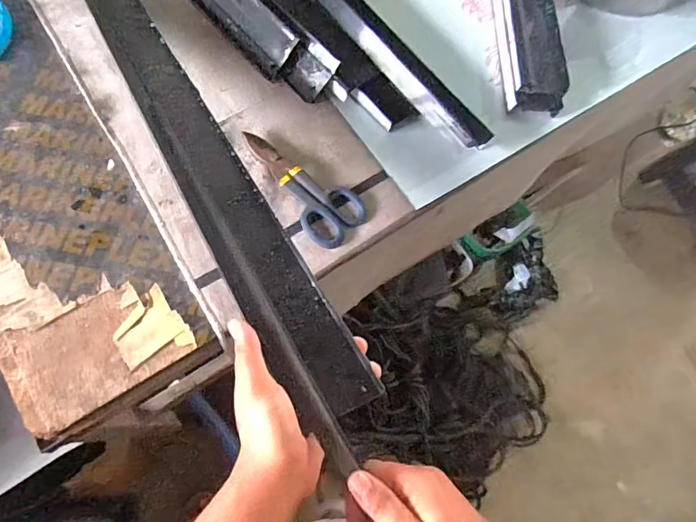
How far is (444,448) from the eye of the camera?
4.263ft

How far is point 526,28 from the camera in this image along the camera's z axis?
71.1 cm

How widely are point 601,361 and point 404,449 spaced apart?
73.0 cm

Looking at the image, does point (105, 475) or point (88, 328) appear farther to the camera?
point (105, 475)

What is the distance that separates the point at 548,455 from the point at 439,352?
450 mm

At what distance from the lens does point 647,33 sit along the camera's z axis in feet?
2.520

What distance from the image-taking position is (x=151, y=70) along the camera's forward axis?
1.779 feet

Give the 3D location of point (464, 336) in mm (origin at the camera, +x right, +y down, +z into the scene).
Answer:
(341, 225, 1377)

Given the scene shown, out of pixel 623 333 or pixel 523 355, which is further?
pixel 623 333

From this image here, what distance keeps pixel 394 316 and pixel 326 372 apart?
3.188ft

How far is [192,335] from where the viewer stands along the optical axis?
513mm

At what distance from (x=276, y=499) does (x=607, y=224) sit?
5.360 ft

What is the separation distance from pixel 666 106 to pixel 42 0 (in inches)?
75.67

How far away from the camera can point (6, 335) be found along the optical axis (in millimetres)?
483

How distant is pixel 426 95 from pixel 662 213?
1.463 meters

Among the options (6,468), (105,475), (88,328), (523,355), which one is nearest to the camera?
(88,328)

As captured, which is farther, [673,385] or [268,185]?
[673,385]

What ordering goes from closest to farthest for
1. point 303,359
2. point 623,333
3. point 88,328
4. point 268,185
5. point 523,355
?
1. point 303,359
2. point 88,328
3. point 268,185
4. point 523,355
5. point 623,333

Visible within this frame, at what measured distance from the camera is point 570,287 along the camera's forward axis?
1.556 meters

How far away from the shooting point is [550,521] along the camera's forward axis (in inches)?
53.63

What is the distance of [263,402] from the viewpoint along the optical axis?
313 mm

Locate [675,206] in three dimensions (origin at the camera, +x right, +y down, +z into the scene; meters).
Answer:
(1.117, -0.187, 1.671)

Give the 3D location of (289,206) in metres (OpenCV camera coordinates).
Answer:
(-0.079, -0.073, 0.594)
